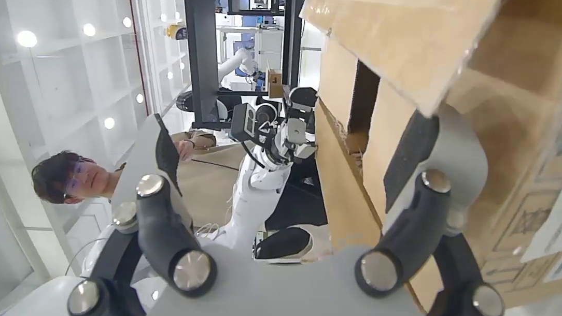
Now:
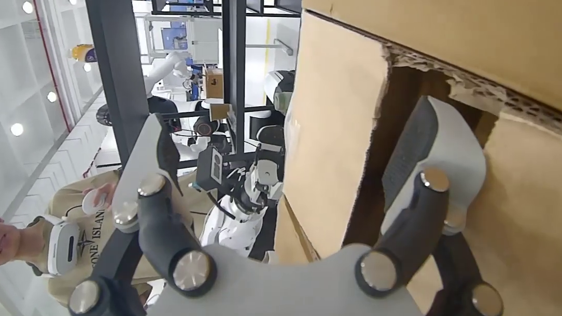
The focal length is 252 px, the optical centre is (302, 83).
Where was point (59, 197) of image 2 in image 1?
hidden
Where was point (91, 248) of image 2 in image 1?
hidden
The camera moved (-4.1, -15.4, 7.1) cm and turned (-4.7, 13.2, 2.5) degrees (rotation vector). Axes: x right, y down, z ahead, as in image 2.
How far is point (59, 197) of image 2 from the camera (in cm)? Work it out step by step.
In image 1: hidden, so can't triangulate
Depth by eye ≈ 74.7 cm
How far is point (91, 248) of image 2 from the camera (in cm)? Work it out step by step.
In image 1: hidden, so can't triangulate
Depth by eye ≈ 67.1 cm
